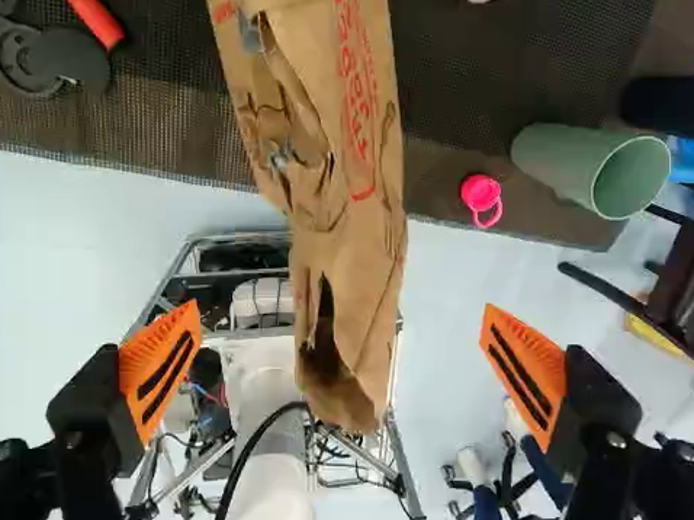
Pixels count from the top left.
If you push the green cup toward the centre of the photo, on which side of it are you, left or right? right
Poking the green cup so it moves away from the image's vertical centre line: right or left side? left
